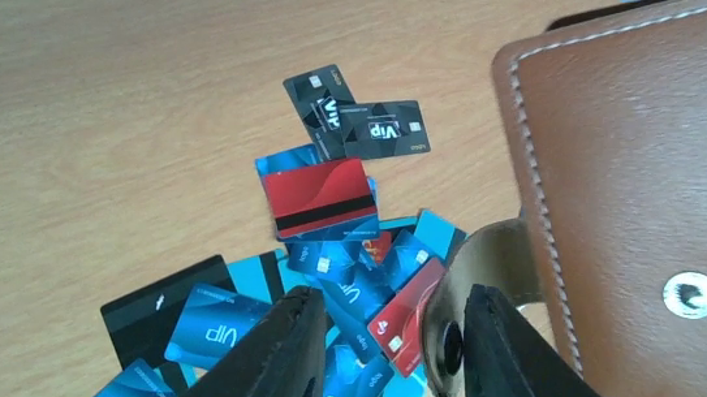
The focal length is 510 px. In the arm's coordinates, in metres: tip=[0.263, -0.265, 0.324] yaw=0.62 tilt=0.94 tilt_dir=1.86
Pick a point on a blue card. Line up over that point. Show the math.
Blue card: at (218, 316)
Spot straight below the gripper: (219, 343)
Offset right in the image ≈ -0.004 m
Offset up in the image ≈ 0.018 m
Image right, in the arm's axes = (cos(yaw), sin(yaw)) = (cos(0.62), sin(0.62)) = (0.814, 0.581)
Image up, in the arm's axes = (-sin(yaw), cos(yaw)) = (-0.581, 0.814)
Move = offset right × image right + offset up × image up = -0.004 × (0.814, 0.581) + 0.018 × (-0.581, 0.814) = (-0.014, 0.012) m
Target = tip + move = (0.263, -0.265) + (-0.014, 0.012) = (0.249, -0.253) m
Length of the move = √((-0.014)² + 0.012²) = 0.018 m
Lined up already (within 0.02 m)? 0.018 < 0.02, so yes
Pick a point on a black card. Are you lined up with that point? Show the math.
Black card: at (315, 91)
Spot straight below the gripper: (219, 343)
Offset right in the image ≈ 0.052 m
Offset up in the image ≈ 0.211 m
Image right, in the arm's axes = (cos(yaw), sin(yaw)) = (cos(0.62), sin(0.62)) = (0.814, 0.581)
Image up, in the arm's axes = (-sin(yaw), cos(yaw)) = (-0.581, 0.814)
Move = offset right × image right + offset up × image up = 0.052 × (0.814, 0.581) + 0.211 × (-0.581, 0.814) = (-0.080, 0.202) m
Target = tip + move = (0.263, -0.265) + (-0.080, 0.202) = (0.183, -0.063) m
Length of the move = √((-0.080)² + 0.202²) = 0.217 m
Lined up (within 0.02 m)? 0.217 ≥ 0.02, so no
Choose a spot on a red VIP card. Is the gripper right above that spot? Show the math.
Red VIP card: at (322, 195)
Spot straight below the gripper: (219, 343)
Offset right in the image ≈ 0.064 m
Offset up in the image ≈ 0.116 m
Image right, in the arm's axes = (cos(yaw), sin(yaw)) = (cos(0.62), sin(0.62)) = (0.814, 0.581)
Image up, in the arm's axes = (-sin(yaw), cos(yaw)) = (-0.581, 0.814)
Move = offset right × image right + offset up × image up = 0.064 × (0.814, 0.581) + 0.116 × (-0.581, 0.814) = (-0.015, 0.132) m
Target = tip + move = (0.263, -0.265) + (-0.015, 0.132) = (0.248, -0.133) m
Length of the move = √((-0.015)² + 0.132²) = 0.133 m
Lined up (within 0.02 m)? 0.133 ≥ 0.02, so no
